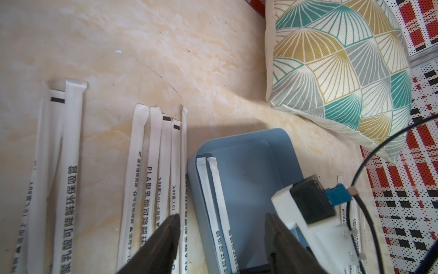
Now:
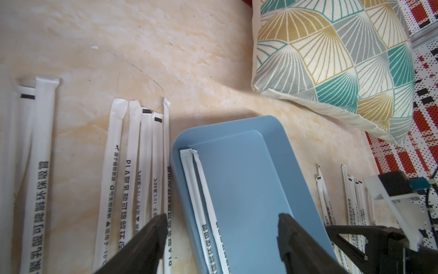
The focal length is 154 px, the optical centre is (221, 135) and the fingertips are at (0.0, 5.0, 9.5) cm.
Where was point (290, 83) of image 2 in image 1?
[302, 101]
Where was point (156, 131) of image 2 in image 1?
[174, 139]
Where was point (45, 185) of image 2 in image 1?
[74, 190]
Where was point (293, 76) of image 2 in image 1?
[306, 95]
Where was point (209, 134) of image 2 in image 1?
[225, 144]
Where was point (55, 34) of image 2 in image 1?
[81, 37]
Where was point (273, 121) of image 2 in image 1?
[282, 133]
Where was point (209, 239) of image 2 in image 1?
[222, 245]
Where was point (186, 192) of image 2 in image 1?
[202, 200]
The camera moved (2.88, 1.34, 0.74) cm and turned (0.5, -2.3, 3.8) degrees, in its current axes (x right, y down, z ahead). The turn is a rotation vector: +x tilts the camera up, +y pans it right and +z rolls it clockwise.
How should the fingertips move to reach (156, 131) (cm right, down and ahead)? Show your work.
Match in image 1: (174, 139)
Lens distortion: small
Corrected for the turn = (174, 139) rotated by (-0.5, 2.3, -3.8) degrees = (181, 143)
Shift in x = 181 - 156 = 25 px
Pixels from centre = 181 - 221 = -40 px
Depth = (focal length · move right - pixels from centre · move ahead) / shift = (154 · 2.88 - (-40) · 0.74) / 25 = (443.52 - (-29.6)) / 25 = 473.12 / 25 = 18.9 cm
Right of the camera = (x - centre x) · depth / focal length = (156 - 221) · 18.9 / 154 = -8.0 cm
Down from the camera = (y - centre y) · depth / focal length = (131 - 135) · 18.9 / 154 = -0.5 cm
From the fingertips = (right, down, depth) - fingertips = (-8.0, -0.5, 18.9) - (0.0, 5.0, 9.5) = (-8.0, -5.5, 9.4) cm
Would closing now pinch that exact spot? no
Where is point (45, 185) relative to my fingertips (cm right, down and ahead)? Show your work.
Match in image 1: (74, 190)
Lens distortion: small
Corrected for the turn = (74, 190) rotated by (-0.5, 2.3, -3.8) degrees = (89, 199)
Shift in x = 89 - 45 = 44 px
Pixels from centre = 89 - 221 = -132 px
Depth = (focal length · move right - pixels from centre · move ahead) / shift = (154 · 2.88 - (-132) · 0.74) / 44 = (443.52 - (-97.68)) / 44 = 541.2 / 44 = 12.3 cm
Right of the camera ≈ -14.1 cm
Down from the camera ≈ 3.7 cm
From the fingertips = (right, down, depth) - fingertips = (-14.1, 3.7, 12.3) - (0.0, 5.0, 9.5) = (-14.1, -1.3, 2.8) cm
Would closing now pinch that exact spot? no
